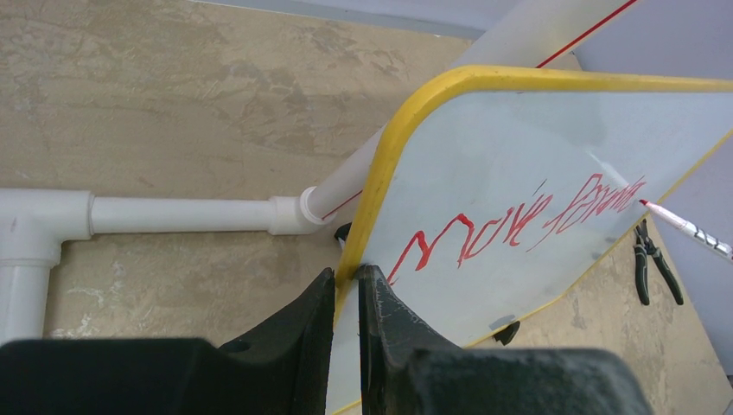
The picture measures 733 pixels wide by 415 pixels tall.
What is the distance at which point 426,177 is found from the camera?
13.0 centimetres

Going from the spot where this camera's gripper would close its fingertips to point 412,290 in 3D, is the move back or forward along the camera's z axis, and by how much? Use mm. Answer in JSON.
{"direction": "forward", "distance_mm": 45}

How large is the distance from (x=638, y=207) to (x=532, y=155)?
0.228 metres

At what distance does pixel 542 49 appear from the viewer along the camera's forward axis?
0.136m

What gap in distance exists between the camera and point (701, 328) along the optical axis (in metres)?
0.667

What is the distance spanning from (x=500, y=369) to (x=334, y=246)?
327 mm

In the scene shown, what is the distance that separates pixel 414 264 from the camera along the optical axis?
173 mm

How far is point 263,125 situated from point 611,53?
2.563 ft

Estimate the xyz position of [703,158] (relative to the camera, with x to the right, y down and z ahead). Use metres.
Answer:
(0.277, -0.044, 0.308)

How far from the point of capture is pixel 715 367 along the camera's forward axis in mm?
647

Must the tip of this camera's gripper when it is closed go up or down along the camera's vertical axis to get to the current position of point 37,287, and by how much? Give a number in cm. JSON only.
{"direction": "down", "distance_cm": 2.2}

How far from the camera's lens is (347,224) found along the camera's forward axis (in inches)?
14.25

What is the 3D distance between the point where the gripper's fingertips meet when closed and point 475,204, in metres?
0.061

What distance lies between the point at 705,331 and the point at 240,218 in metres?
0.864

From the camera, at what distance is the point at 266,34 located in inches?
15.59

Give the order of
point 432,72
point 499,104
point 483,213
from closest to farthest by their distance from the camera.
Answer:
1. point 499,104
2. point 483,213
3. point 432,72

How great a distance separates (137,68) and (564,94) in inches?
13.26

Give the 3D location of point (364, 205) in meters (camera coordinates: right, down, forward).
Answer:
(-0.003, -0.002, 0.125)

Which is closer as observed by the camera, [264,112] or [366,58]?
[264,112]

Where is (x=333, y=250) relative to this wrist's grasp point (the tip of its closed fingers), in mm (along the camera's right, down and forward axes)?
(-29, 13, 205)

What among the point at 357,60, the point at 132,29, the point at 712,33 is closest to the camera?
the point at 132,29

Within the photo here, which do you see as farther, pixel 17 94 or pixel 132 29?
pixel 132 29

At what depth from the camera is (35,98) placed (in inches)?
10.75

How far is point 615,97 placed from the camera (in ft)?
0.515

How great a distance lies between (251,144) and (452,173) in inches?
10.15

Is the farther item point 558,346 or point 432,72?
point 432,72

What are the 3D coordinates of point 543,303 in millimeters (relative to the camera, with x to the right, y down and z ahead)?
(196, 107, 424)
